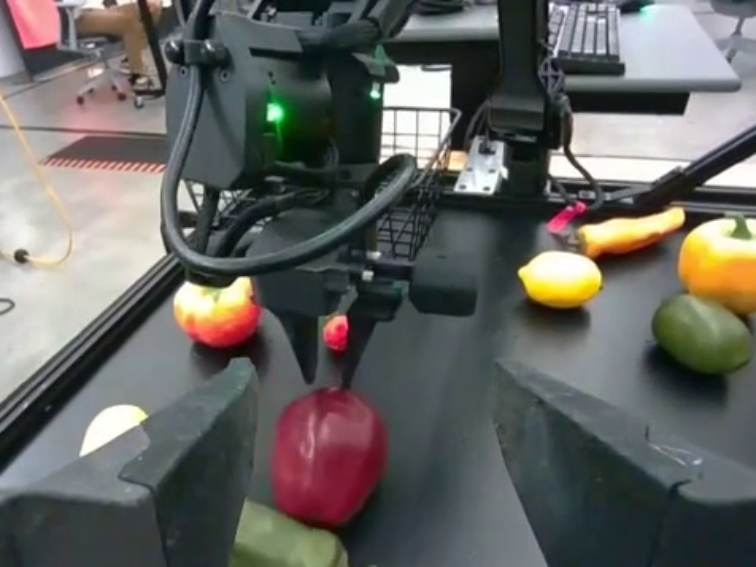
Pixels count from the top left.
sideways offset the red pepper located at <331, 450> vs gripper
1.0 cm left
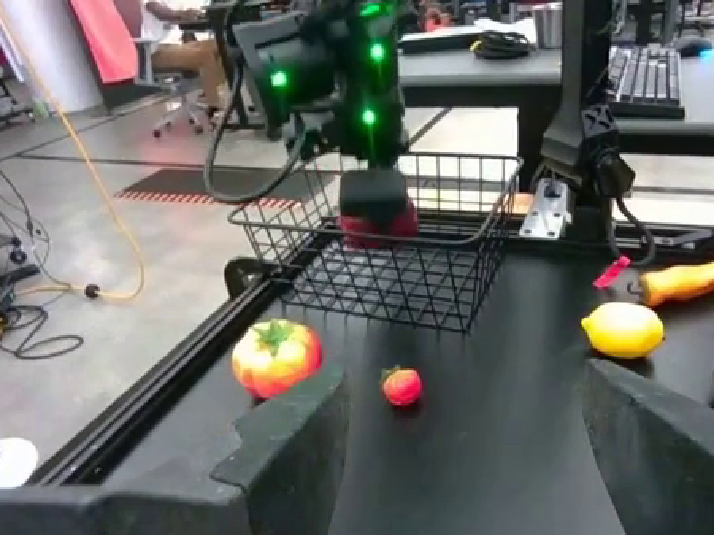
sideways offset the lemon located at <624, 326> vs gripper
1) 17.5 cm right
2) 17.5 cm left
1
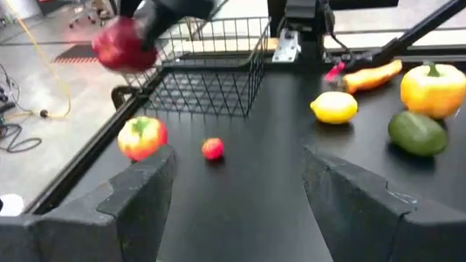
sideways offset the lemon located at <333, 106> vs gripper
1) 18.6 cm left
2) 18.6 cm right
2
